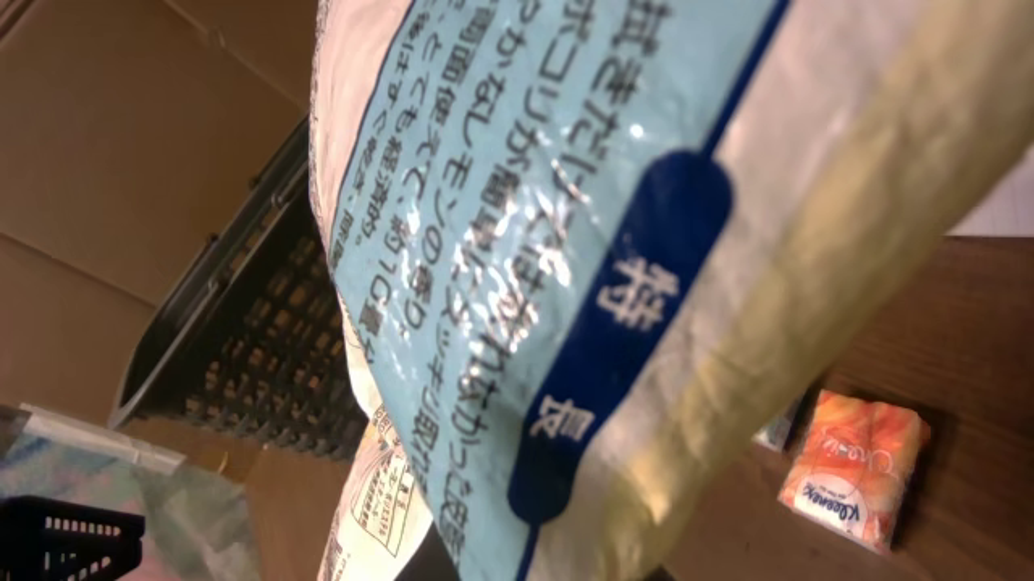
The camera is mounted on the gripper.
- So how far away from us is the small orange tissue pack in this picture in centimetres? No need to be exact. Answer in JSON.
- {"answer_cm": 28}
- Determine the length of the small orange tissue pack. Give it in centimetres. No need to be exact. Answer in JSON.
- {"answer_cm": 7}
